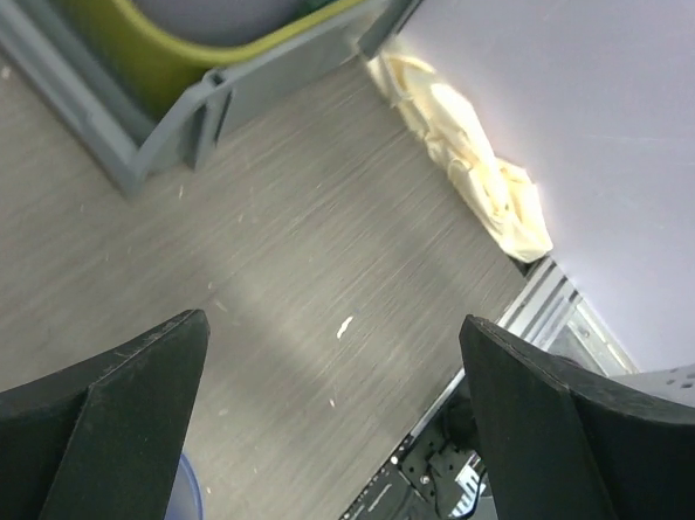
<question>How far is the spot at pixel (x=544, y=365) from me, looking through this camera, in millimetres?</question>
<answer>99 mm</answer>
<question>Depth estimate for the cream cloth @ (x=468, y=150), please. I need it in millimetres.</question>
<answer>659 mm</answer>
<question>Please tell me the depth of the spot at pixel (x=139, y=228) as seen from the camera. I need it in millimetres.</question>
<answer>487 mm</answer>
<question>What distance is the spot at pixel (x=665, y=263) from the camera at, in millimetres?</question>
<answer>608 mm</answer>
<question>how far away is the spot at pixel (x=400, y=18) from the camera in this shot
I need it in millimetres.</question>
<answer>595 mm</answer>
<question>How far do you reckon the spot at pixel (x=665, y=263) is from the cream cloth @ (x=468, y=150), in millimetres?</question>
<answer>301 mm</answer>
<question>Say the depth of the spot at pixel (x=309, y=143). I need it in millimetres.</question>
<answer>602 mm</answer>
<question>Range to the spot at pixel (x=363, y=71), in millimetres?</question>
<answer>669 mm</answer>
